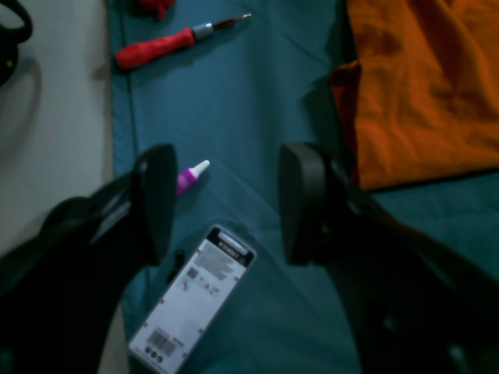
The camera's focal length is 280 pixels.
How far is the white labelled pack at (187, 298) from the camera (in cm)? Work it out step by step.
True size ≈ 4.8 cm
Opposite edges: (168, 285), (215, 317)
Size in the image = √((215 - 168)² + (317 - 285)²) = 57 px
Depth = focal length × true size / size in the image = 280 × 4.8 / 57 = 23.6 cm
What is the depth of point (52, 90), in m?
0.295
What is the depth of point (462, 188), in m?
0.253
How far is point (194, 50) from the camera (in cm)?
28.8
